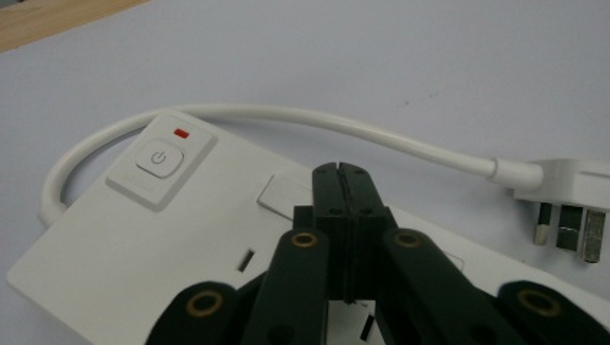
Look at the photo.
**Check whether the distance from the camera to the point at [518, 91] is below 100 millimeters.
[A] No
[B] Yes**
[A]

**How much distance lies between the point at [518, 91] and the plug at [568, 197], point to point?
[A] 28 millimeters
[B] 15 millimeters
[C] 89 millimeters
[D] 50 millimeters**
[C]

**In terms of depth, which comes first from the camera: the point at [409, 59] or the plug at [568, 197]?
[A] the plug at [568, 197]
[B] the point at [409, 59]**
[A]

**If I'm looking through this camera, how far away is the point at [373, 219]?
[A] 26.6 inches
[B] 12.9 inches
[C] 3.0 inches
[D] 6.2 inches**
[C]

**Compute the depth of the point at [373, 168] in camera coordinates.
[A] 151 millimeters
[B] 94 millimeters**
[A]

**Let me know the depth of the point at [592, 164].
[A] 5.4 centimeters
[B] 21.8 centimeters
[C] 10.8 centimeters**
[C]

